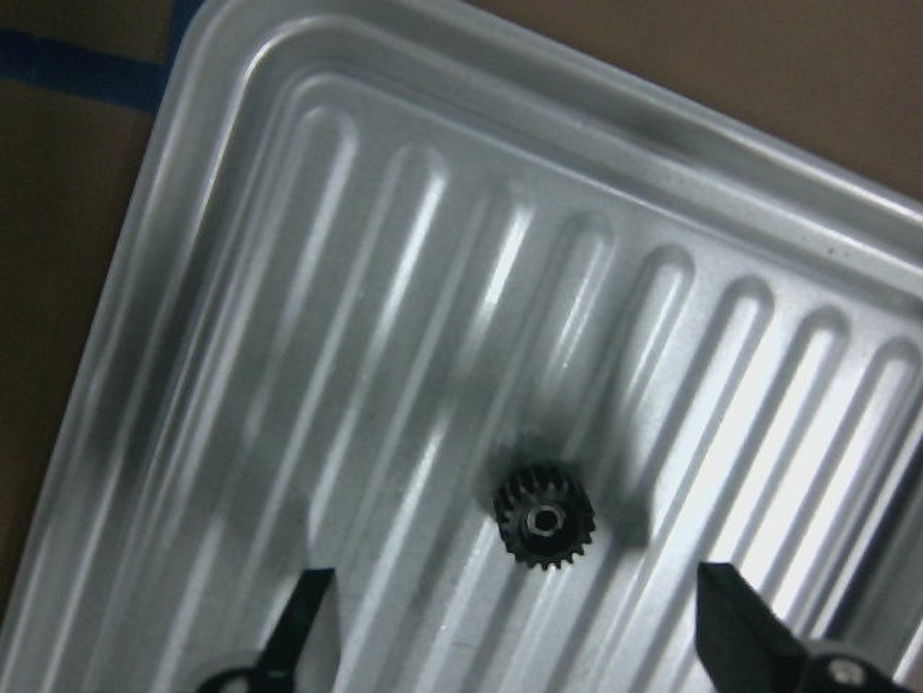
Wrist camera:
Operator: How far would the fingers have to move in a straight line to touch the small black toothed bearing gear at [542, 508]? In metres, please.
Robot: My estimate: 0.023 m.
